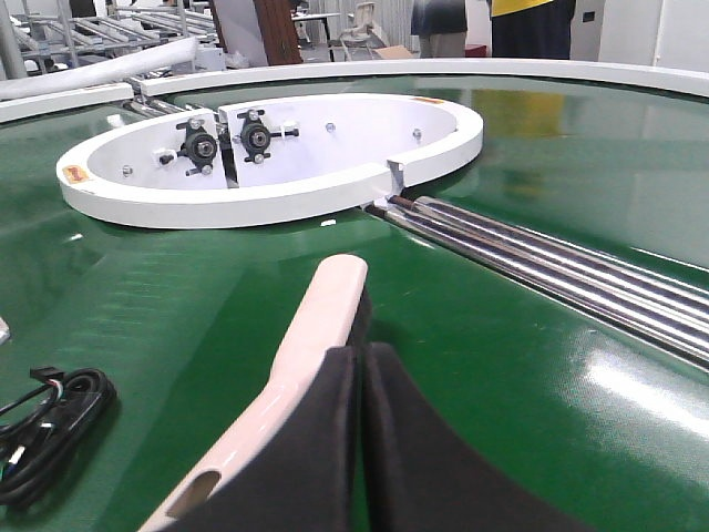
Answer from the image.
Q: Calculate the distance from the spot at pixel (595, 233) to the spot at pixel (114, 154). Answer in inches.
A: 28.1 inches.
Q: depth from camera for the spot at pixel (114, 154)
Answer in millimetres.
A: 877 millimetres.
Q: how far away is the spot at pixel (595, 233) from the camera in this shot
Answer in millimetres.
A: 556 millimetres.
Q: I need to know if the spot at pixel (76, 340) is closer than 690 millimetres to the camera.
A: Yes.
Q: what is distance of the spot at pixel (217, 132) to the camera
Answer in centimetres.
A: 104.4 centimetres.
